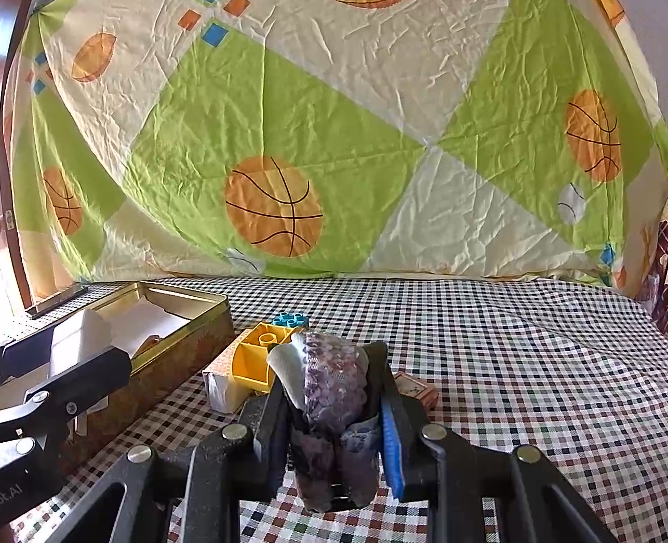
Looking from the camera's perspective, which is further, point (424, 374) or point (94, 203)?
point (94, 203)

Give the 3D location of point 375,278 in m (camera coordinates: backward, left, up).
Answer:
(-0.507, -0.066, -0.011)

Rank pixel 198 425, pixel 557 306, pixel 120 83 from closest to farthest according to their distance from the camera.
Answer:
pixel 198 425
pixel 557 306
pixel 120 83

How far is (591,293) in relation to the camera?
36.0 centimetres

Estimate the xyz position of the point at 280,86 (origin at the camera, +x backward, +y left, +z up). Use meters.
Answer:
(-0.411, 0.077, 0.274)

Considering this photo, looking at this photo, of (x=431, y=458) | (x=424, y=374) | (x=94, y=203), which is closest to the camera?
(x=431, y=458)

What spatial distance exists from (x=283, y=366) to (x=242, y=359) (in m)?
0.126

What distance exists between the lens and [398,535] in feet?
0.417

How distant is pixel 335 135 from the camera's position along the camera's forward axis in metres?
0.426

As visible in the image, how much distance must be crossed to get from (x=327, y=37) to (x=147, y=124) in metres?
0.329

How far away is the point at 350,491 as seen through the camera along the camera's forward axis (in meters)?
0.085

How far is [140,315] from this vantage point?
1.259 ft

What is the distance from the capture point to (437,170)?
425 mm

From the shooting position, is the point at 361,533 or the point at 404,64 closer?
the point at 361,533

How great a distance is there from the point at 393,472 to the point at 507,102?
49.8 cm

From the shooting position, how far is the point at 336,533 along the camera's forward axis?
0.132m

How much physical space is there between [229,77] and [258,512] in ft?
1.741

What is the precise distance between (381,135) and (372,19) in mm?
194

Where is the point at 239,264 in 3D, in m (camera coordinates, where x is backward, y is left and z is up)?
(-0.531, 0.162, 0.012)

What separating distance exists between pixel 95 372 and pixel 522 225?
522 mm

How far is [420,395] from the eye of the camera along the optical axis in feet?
0.730

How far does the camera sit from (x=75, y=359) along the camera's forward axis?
10.3cm
